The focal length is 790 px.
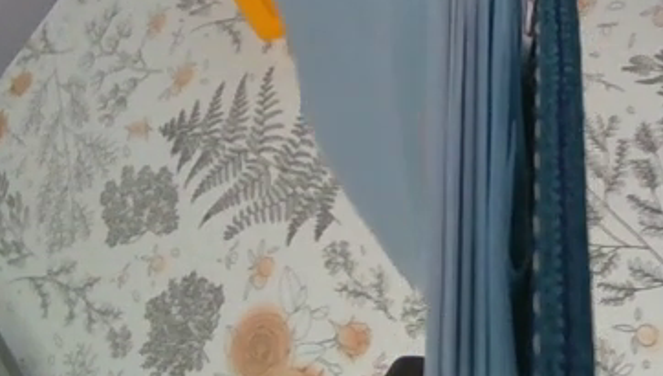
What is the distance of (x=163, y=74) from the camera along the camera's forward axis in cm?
54.2

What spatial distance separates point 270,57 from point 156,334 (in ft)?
0.564

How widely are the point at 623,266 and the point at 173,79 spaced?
32.4 cm

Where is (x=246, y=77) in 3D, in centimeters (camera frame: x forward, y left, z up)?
(49.8, 5.0, 6.8)

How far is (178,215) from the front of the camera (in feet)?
1.624

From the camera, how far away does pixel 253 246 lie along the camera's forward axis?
454mm

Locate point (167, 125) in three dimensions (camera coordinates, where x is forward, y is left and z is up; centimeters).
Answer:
(52.5, 10.1, 4.1)

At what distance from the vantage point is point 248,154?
0.478 metres

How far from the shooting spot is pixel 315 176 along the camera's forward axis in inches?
17.49

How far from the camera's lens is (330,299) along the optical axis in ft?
1.360

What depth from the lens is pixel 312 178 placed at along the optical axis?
0.445 metres

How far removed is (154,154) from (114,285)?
8.2 cm

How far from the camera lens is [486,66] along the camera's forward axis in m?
0.070

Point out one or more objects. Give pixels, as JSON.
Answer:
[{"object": "card holder", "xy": [552, 131]}]
